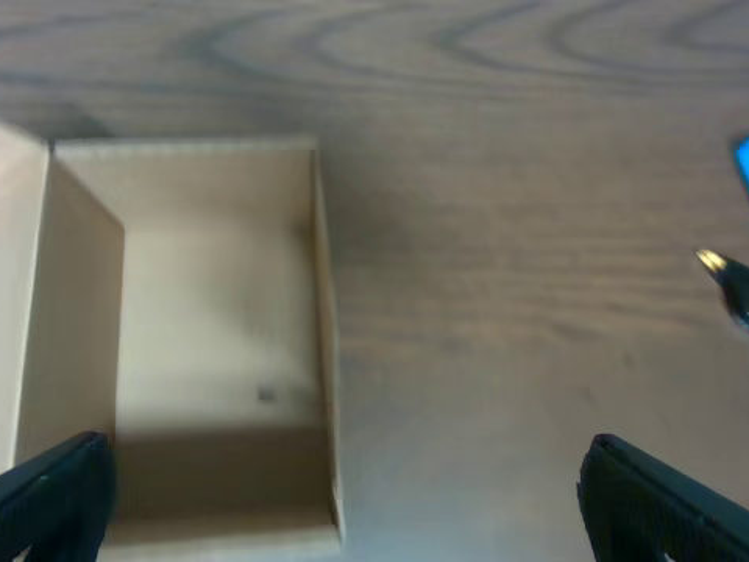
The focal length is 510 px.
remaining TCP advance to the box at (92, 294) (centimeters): 18.3
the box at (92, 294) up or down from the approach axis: down
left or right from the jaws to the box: left
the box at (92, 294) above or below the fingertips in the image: above
